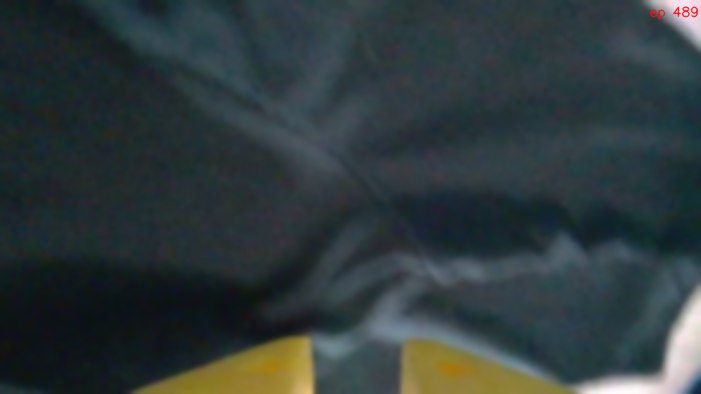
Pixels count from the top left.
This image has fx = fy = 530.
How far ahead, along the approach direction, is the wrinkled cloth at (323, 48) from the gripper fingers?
9.4 cm
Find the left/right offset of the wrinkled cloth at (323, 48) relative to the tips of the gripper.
left: 1.1 cm
